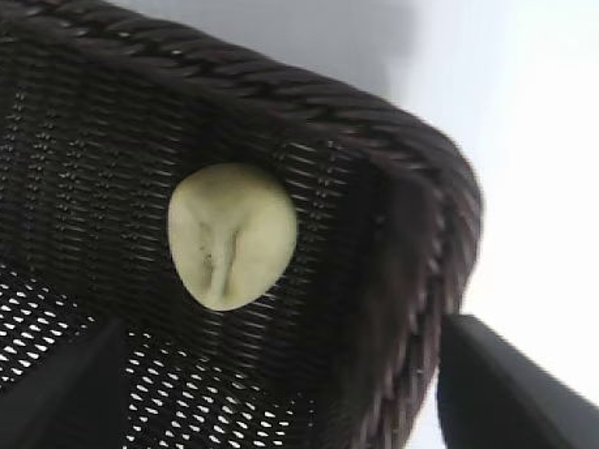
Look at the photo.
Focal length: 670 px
How much distance separates the camera from the surface at (557, 139)? Report lengths in mm. No need to be exact.
281 millimetres
How long would a straight line from the surface at (516, 51) to the basket at (422, 251) be? Report lengths in mm. No need to be exact.
132 millimetres
Which one's further back, the basket at (422, 251) or the surface at (516, 51)?
The surface at (516, 51)
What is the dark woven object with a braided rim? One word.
Basket
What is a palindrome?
A palindrome is a word or phrase that reads the same forwards and backwards, such as "level".
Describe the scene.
A dark brown woven container with a thick, braided rim fills much of the view, with a pale yellow-green, rounded object against its inner side. The surface outside it is white and light grey. Dark, blurry gripper fingers show at the lower corners.
